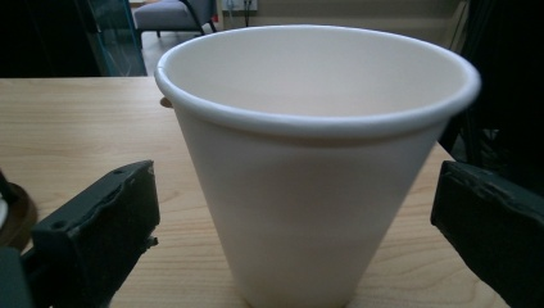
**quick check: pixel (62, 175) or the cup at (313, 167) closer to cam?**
cup at (313, 167)

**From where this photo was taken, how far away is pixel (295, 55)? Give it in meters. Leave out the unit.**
0.120

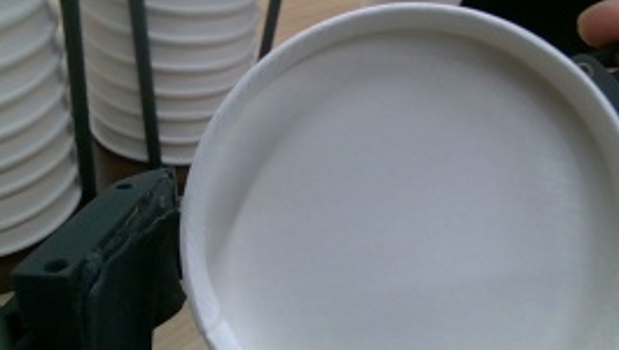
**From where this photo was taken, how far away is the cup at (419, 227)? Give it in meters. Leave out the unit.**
0.084

